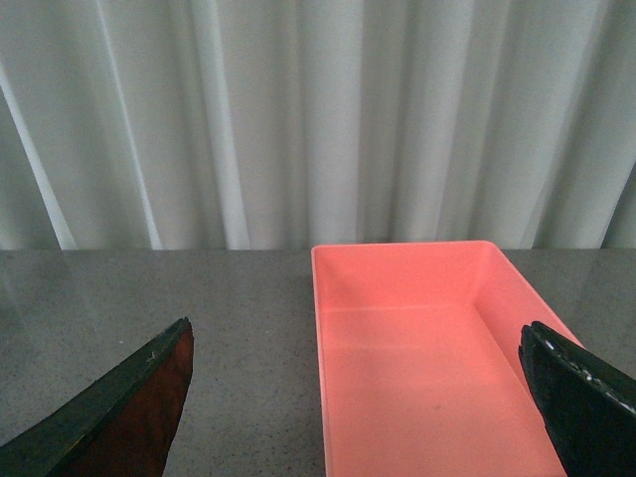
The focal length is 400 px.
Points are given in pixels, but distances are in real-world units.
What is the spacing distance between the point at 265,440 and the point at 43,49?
587 millimetres

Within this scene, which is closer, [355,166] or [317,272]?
[317,272]

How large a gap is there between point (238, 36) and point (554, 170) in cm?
52.0

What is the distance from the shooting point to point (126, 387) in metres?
0.074

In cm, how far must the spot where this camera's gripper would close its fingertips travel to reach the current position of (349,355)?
39.5

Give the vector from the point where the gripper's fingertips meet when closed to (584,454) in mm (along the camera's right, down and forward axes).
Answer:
(45, 20, -22)

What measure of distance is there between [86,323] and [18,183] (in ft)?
1.023

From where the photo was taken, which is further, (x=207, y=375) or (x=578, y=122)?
(x=578, y=122)

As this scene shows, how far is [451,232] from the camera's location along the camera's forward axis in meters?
0.697

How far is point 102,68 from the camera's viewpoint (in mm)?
554

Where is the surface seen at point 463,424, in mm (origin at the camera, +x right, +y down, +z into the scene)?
(146, 182, 395)

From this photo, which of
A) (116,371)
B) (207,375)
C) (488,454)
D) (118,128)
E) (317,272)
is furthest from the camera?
(118,128)

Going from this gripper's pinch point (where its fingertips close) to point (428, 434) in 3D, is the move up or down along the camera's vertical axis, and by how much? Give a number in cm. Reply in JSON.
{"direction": "down", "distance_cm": 16.5}

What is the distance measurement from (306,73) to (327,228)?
25.1 centimetres

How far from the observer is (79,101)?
0.586m

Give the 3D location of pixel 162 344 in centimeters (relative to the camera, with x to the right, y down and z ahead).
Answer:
(-3.4, 2.2, 8.6)

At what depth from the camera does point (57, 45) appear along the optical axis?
1.781ft

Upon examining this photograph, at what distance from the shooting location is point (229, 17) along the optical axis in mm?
508

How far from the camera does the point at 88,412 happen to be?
0.067 metres

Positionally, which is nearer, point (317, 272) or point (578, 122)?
point (317, 272)

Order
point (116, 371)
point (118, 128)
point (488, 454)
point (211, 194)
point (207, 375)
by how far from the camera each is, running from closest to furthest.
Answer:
point (116, 371)
point (488, 454)
point (207, 375)
point (118, 128)
point (211, 194)

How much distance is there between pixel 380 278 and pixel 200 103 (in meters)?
0.376

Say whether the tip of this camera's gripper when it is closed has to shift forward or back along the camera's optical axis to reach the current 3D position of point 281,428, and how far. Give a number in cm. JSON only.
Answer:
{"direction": "forward", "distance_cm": 29.2}

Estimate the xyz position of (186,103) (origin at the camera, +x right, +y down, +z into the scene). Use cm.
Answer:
(-20.2, -21.4, 60.1)

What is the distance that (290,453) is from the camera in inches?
14.54

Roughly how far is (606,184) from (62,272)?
88.8cm

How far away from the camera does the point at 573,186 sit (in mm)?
660
